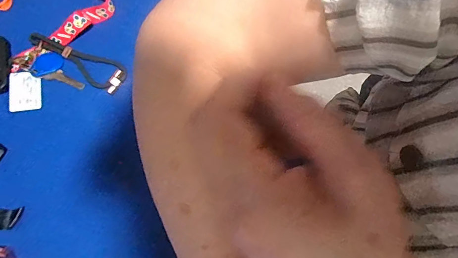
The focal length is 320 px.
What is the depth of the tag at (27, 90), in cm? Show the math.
Opposite edges: (25, 71), (25, 111)
Real size ≈ 4.7 cm
Apparent size = 111 - 71 = 40 px
Depth = focal length * real size / apparent size = 320 * 4.7 / 40 = 37.6 cm
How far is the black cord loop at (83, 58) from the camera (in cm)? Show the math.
Opposite edges: (29, 39), (125, 79)
Real size ≈ 12.6 cm
Apparent size = sqrt((125 - 29)^2 + (79 - 39)^2) = 104 px
Depth = focal length * real size / apparent size = 320 * 12.6 / 104 = 38.8 cm
